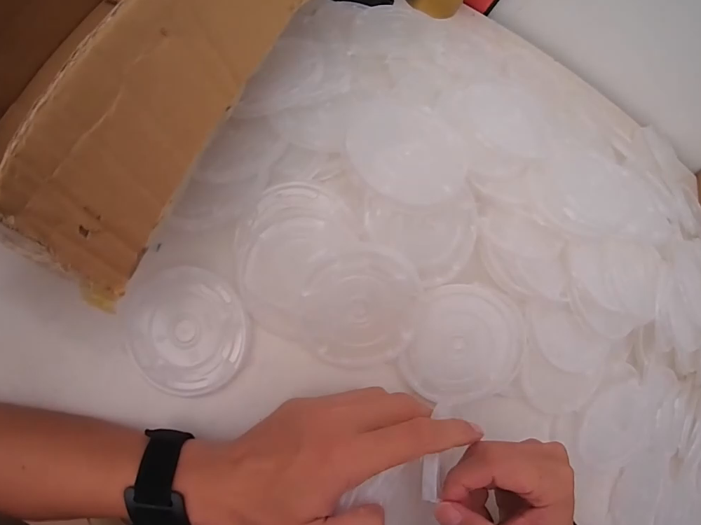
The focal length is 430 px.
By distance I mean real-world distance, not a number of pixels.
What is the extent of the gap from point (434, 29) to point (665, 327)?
1.194 ft

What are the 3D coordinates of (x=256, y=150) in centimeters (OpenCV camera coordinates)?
(-6.5, -7.7, 28.7)

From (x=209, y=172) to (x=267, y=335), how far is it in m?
0.119

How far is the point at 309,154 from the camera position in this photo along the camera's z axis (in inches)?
11.84

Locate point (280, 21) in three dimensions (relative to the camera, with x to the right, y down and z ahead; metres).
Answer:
(-0.046, -0.147, 0.233)

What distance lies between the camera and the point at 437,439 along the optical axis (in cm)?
20.9

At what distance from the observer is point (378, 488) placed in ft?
0.740

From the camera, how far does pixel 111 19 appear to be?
0.137 meters

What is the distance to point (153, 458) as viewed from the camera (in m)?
0.213

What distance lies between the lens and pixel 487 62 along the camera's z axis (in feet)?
1.235

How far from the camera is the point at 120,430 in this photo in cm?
21.2

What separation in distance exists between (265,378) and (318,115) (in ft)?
0.625

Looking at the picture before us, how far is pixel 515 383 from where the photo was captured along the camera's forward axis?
320 mm

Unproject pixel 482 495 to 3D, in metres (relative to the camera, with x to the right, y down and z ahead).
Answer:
(0.079, 0.147, 0.233)

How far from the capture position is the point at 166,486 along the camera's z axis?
196 millimetres
